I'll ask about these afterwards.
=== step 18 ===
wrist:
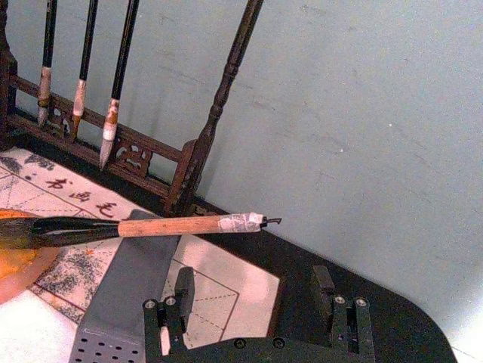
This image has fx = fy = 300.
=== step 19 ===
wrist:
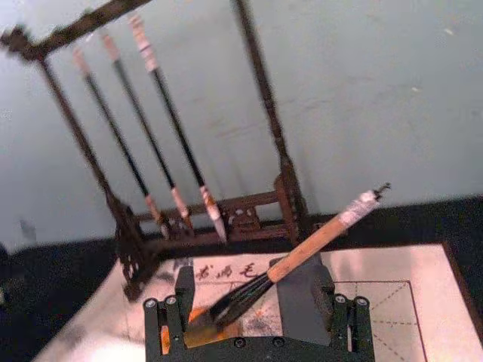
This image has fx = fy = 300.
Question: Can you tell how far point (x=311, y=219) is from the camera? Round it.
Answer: Roughly 46 centimeters.

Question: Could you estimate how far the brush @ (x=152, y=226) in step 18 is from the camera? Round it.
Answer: Roughly 23 centimeters.

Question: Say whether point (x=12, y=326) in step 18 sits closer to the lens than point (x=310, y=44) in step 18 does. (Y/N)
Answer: Y.

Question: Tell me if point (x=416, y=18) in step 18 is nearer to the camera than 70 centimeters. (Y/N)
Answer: Y.

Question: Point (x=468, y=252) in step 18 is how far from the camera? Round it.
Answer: Roughly 39 centimeters.

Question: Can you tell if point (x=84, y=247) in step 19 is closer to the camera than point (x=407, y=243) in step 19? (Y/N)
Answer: N.

